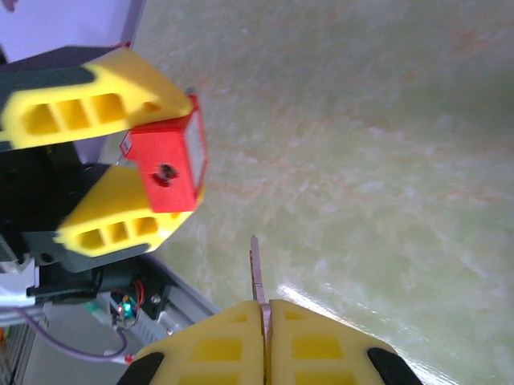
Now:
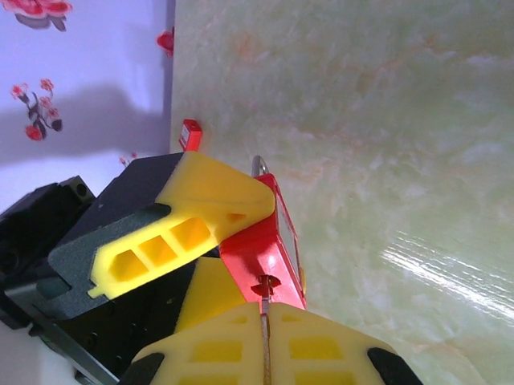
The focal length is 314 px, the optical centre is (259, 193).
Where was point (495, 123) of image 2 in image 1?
[380, 170]
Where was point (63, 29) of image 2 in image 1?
[10, 8]
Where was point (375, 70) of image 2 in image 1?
[311, 122]
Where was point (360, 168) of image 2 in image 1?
[291, 189]
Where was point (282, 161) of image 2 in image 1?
[226, 178]
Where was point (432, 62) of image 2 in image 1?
[348, 125]
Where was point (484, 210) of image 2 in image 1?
[370, 224]
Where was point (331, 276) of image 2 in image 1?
hidden
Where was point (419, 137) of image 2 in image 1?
[335, 172]
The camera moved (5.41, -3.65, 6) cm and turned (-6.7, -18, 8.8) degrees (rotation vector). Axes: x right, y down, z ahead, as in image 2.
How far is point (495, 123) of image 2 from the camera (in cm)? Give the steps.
Match in image 1: (380, 170)
Lens distortion: small
With the camera's turn undone = (380, 170) rotated by (6.7, 18, -8.8) degrees = (508, 93)
Shift in y = 93 − 123 = -30 px
Pixels from centre = 93 − 193 = -100 px
Depth = (focal length × move down − pixels from centre × move ahead) / shift = (314 × (-3.65) − (-100) × 6) / (-30) = (-1146.1 − (-600)) / (-30) = -546.1 / (-30) = 18.2 cm
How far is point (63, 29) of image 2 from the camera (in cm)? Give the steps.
Match in image 1: (10, 8)
Lens distortion: small
With the camera's turn undone = (10, 8) rotated by (6.7, 18, -8.8) degrees = (109, 25)
Shift in x = 109 − 63 = 46 px
Pixels from centre = 109 − 259 = -150 px
Depth = (focal length × move right − pixels from centre × move ahead) / shift = (314 × 5.41 − (-150) × 6) / 46 = (1698.74 − (-900)) / 46 = 2598.74 / 46 = 56.5 cm
